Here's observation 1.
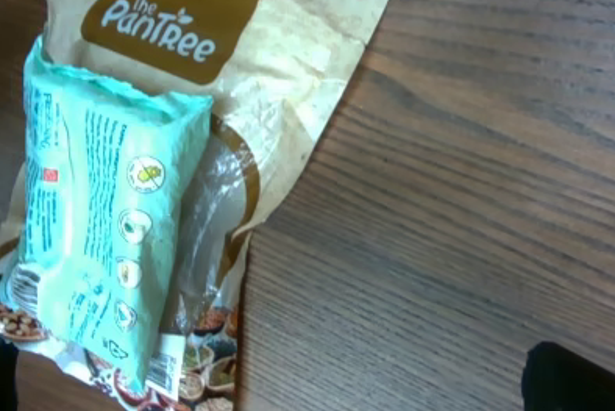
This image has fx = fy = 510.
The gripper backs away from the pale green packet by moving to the right.
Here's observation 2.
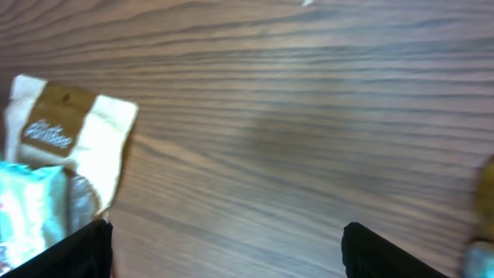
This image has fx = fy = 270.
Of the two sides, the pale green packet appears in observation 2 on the left.
